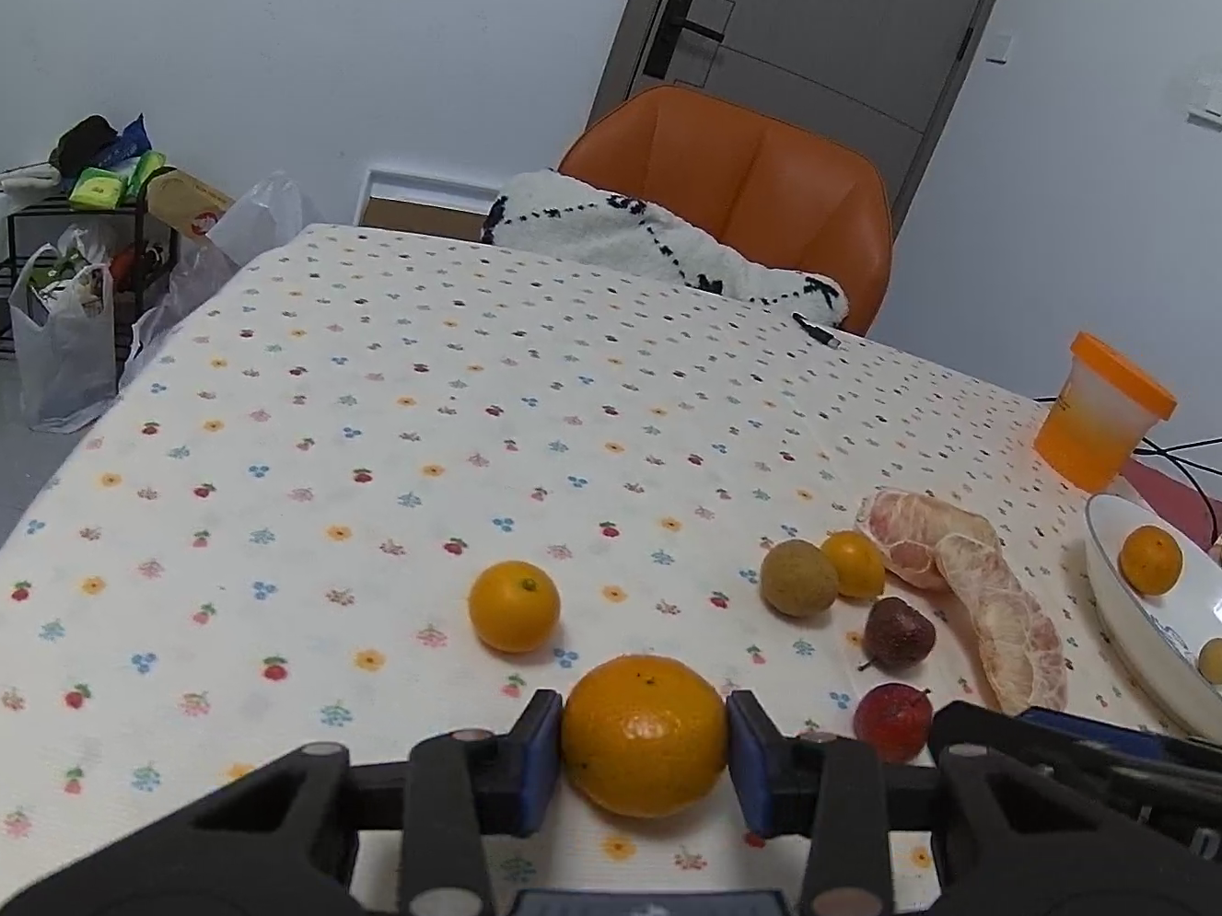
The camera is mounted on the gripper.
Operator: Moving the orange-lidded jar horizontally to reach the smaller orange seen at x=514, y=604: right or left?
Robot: Left
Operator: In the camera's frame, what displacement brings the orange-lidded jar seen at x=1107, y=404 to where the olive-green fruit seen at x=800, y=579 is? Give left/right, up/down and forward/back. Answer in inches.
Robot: 11.7 inches to the left, then 4.6 inches down, then 8.0 inches back
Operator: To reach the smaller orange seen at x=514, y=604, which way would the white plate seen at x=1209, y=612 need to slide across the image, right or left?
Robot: Left
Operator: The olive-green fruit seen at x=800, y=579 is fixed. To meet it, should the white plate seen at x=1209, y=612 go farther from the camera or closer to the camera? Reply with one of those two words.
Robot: Closer
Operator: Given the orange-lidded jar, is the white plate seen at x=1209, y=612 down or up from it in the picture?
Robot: Down
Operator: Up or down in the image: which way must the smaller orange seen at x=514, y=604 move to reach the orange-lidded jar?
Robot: Up
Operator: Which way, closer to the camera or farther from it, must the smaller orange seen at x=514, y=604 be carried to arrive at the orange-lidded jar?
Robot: Farther
